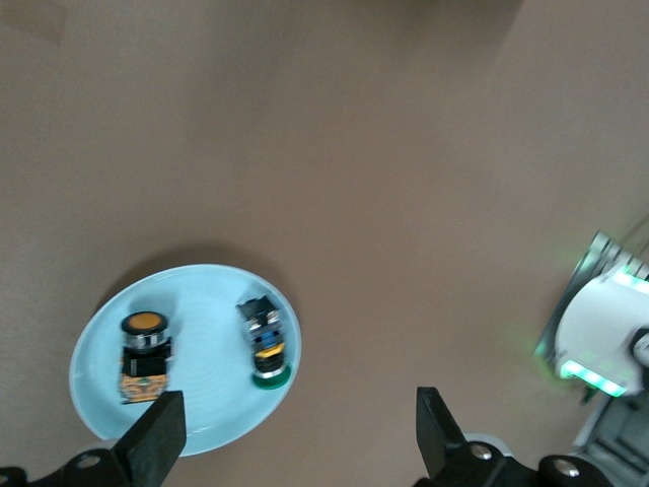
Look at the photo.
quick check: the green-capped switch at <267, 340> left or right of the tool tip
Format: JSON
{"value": "left"}
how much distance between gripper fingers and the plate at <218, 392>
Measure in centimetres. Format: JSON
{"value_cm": 23.7}
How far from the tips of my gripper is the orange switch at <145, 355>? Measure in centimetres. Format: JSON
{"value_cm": 19.4}
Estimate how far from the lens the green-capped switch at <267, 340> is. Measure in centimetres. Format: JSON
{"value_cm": 33.4}
